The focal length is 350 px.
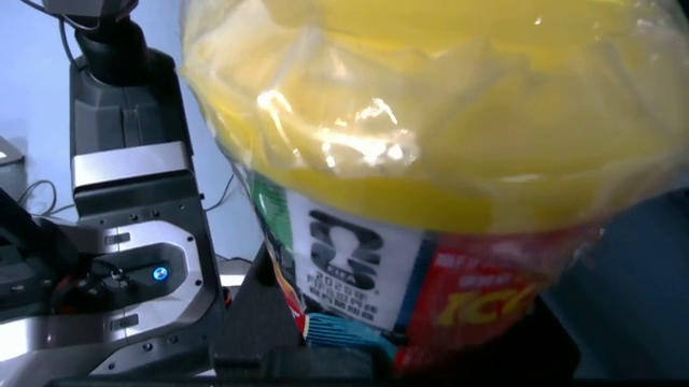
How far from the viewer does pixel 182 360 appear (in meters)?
0.372

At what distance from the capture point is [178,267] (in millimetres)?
423

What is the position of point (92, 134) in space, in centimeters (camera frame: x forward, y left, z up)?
(47.8, 34.2, 8.0)

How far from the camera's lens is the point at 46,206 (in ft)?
4.833

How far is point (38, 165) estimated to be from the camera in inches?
61.85

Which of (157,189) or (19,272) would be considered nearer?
(19,272)

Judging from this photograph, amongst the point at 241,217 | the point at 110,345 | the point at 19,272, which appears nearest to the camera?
the point at 19,272

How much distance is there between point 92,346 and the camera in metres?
0.346

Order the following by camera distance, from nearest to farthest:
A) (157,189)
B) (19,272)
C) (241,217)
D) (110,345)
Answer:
(19,272) < (110,345) < (157,189) < (241,217)

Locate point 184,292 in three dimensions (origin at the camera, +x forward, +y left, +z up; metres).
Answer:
(0.400, 0.180, -0.114)

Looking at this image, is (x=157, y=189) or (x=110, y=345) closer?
(x=110, y=345)

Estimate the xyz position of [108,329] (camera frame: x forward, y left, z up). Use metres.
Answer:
(0.362, 0.242, -0.141)

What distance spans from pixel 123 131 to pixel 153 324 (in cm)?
27.6

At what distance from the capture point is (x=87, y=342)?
34.3cm

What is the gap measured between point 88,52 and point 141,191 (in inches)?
8.21

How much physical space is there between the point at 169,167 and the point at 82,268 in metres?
0.173

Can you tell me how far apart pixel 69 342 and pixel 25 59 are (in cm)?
213.2

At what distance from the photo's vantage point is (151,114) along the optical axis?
51.4 centimetres

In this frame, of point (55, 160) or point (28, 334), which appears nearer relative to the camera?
point (28, 334)

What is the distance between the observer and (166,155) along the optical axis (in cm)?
48.4

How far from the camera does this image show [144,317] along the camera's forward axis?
37.7 centimetres

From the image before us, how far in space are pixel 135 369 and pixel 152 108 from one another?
0.355 m

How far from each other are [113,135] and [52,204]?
135.2 cm
